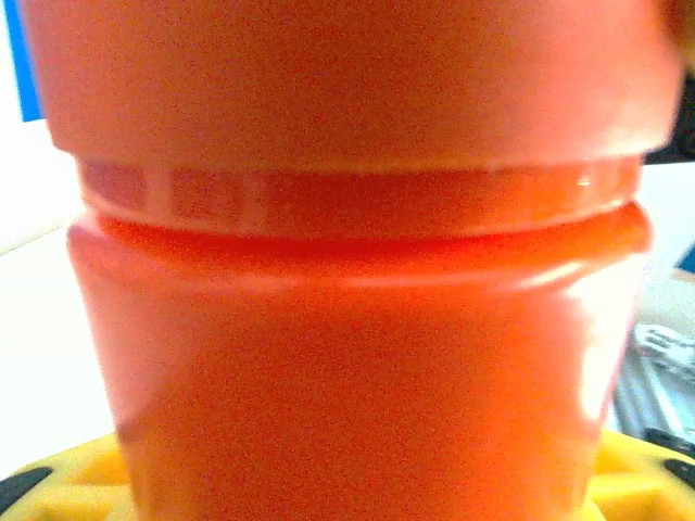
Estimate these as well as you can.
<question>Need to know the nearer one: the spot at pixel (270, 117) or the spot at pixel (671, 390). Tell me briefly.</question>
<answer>The spot at pixel (270, 117) is closer to the camera.</answer>
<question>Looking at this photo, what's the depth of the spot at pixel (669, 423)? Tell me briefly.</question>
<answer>Roughly 51.5 centimeters from the viewpoint.</answer>
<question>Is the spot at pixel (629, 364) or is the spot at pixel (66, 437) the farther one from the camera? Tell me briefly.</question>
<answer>the spot at pixel (629, 364)</answer>
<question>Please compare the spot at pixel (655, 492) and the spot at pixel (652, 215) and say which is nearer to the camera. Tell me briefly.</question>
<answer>The spot at pixel (655, 492) sits closer.</answer>
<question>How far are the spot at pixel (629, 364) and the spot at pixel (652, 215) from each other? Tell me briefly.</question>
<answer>Roughly 21.1 centimeters in a straight line.</answer>
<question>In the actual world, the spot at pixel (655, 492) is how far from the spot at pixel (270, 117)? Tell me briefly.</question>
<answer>Roughly 7.3 centimeters.</answer>
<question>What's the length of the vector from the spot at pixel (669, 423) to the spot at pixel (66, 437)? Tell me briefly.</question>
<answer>Approximately 63.9 centimeters.</answer>
